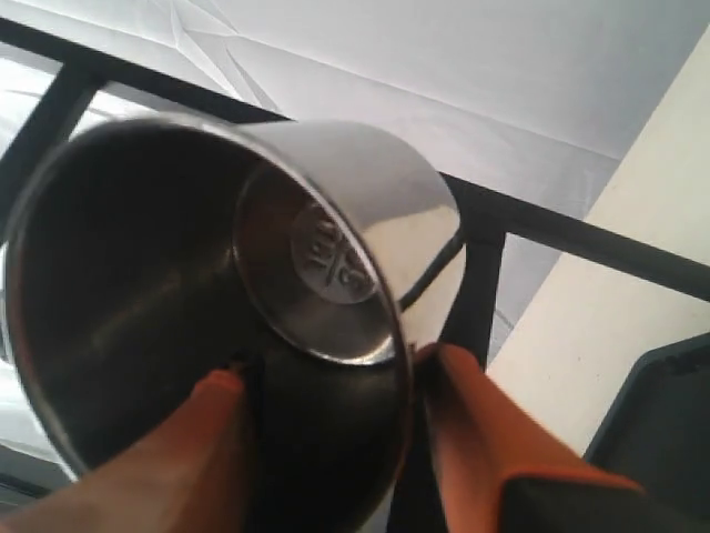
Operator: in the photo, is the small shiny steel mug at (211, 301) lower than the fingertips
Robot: no
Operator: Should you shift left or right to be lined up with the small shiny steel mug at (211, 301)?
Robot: left
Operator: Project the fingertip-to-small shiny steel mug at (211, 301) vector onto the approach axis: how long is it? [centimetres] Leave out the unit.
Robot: 4.2
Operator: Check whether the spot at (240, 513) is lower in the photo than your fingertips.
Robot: yes
